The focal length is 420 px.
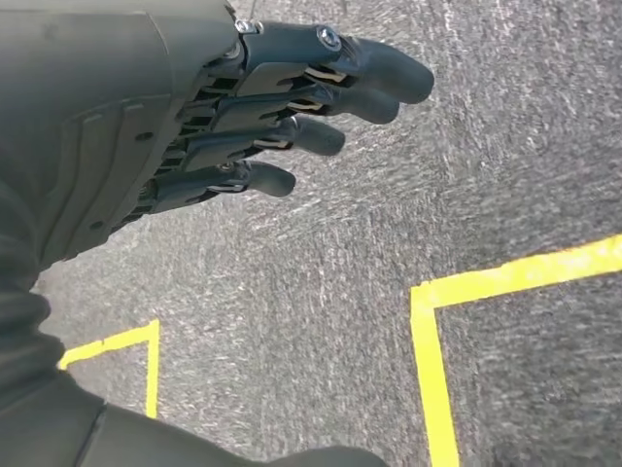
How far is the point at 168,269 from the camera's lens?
1026mm

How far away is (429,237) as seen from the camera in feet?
2.10

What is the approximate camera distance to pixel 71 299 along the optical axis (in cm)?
129.9

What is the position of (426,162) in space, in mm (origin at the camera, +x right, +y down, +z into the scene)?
(186, -113, 665)

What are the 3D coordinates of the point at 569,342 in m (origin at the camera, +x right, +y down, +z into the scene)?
(0.320, 0.136, 0.501)

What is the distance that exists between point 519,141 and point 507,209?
10.0 centimetres

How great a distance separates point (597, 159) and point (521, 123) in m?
0.11

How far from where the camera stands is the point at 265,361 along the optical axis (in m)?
0.79

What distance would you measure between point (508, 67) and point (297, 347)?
0.57 metres

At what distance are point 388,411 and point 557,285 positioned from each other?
304mm

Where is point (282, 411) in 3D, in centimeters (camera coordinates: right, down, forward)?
(-5.0, 31.5, 74.9)

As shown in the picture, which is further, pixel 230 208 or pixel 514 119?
pixel 230 208

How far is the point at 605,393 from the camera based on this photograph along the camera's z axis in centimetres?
46.9

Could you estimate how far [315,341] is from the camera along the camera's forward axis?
2.403 feet

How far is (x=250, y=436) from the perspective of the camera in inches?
30.79

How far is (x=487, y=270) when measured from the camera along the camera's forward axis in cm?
57.4

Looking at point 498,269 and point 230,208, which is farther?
point 230,208

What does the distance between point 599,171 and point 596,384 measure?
262 millimetres

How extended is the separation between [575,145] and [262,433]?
2.264 ft

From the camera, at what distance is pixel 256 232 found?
2.852ft
